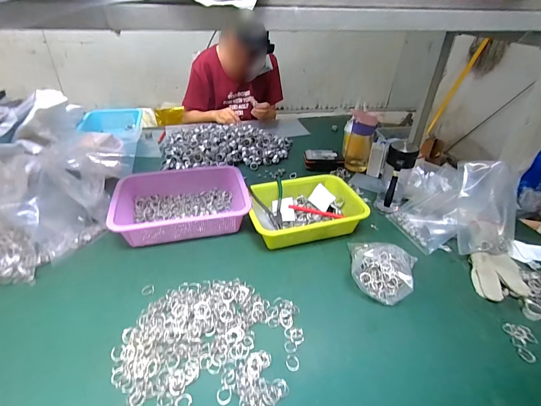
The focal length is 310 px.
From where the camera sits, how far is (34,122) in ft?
2.732

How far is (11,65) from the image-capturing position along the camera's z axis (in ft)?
5.738

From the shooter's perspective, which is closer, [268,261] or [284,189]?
[268,261]

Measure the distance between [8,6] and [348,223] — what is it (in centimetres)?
66.6

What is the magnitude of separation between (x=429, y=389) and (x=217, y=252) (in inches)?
17.92

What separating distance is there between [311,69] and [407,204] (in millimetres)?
1768

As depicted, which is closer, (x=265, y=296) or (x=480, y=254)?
(x=265, y=296)

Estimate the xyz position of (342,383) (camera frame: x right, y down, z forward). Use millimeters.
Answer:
(107, 267, 452)

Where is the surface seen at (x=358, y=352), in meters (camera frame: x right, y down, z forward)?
(0.142, 0.240, 0.491)

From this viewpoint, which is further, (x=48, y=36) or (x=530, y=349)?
(x=48, y=36)

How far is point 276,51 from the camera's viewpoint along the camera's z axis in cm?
212.4

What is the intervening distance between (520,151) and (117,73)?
207.5 cm

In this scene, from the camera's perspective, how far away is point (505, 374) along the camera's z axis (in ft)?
1.540

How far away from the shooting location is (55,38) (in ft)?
5.621

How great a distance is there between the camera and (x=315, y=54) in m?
2.199

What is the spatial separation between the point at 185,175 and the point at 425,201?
2.071ft

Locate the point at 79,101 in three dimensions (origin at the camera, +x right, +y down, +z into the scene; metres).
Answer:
(-1.200, -0.640, 1.921)

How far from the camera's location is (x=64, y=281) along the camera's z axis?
60.4 centimetres

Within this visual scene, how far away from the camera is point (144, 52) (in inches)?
73.73

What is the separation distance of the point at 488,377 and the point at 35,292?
79.1cm

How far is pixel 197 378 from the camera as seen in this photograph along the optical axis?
449mm

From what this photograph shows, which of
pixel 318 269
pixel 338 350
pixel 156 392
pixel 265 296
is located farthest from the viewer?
pixel 318 269

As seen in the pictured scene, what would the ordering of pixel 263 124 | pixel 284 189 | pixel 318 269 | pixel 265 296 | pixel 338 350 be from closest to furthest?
pixel 338 350
pixel 265 296
pixel 318 269
pixel 284 189
pixel 263 124
